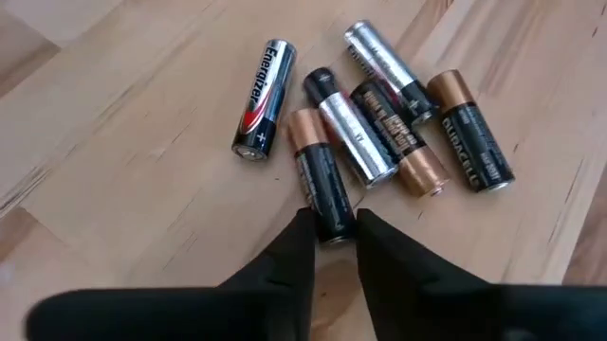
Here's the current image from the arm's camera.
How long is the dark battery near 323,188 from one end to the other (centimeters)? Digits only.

4.6

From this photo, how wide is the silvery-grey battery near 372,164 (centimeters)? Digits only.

1.1

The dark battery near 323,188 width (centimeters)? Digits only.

1.3

